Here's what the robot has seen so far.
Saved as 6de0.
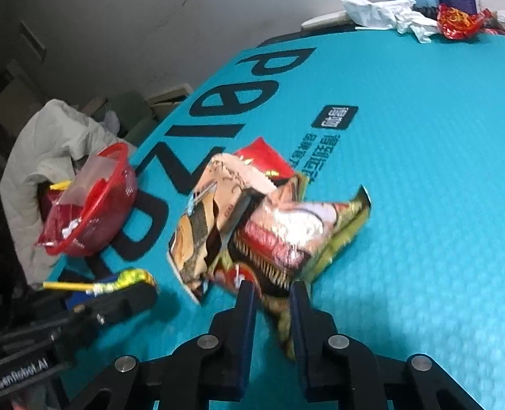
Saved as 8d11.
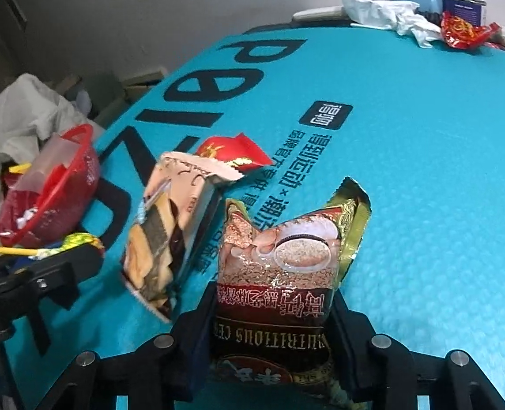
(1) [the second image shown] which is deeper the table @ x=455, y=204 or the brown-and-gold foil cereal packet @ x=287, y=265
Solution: the table
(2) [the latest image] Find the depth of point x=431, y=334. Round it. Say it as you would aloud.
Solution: four inches
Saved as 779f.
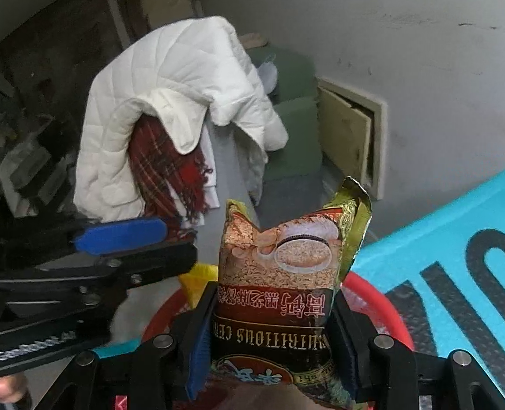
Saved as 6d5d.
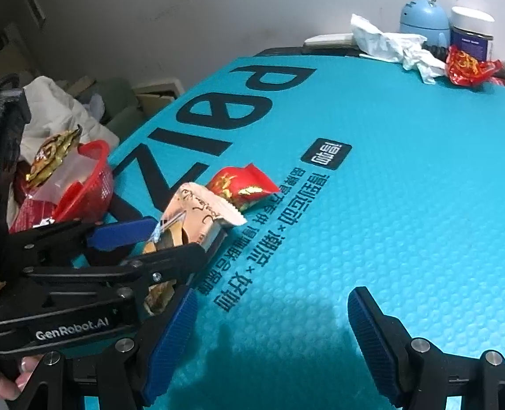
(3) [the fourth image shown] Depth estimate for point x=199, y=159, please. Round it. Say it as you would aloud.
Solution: twelve inches
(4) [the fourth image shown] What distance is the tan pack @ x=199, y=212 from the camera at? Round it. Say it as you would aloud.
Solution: seven inches
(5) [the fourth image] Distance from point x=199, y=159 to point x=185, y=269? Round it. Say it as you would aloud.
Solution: seven inches
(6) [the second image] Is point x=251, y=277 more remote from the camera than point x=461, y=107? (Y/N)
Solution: N
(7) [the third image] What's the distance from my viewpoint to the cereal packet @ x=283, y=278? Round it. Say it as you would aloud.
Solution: three inches
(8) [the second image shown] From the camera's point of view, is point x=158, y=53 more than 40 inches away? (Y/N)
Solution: N
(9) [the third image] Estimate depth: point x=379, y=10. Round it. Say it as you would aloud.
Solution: nineteen inches
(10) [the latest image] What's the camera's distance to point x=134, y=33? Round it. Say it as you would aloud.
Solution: thirty-two inches
